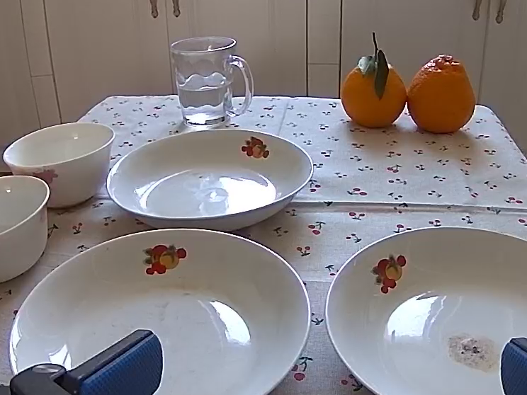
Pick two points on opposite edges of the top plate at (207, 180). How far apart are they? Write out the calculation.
Physical size ≈ 17.9 cm
Opposite edges: (108, 179), (309, 179)
Apparent size = 309 - 108 = 201 px
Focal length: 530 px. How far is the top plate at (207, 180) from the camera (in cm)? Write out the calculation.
Depth = focal length × physical size / apparent size = 530 × 17.9 / 201 = 47.2 cm
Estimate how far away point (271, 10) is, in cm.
125.4
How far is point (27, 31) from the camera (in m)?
1.260
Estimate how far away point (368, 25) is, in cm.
127.2
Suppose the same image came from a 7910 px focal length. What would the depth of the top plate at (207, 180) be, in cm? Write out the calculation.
Depth = focal length × physical size / apparent size = 7910 × 17.9 / 201 = 704.4 cm
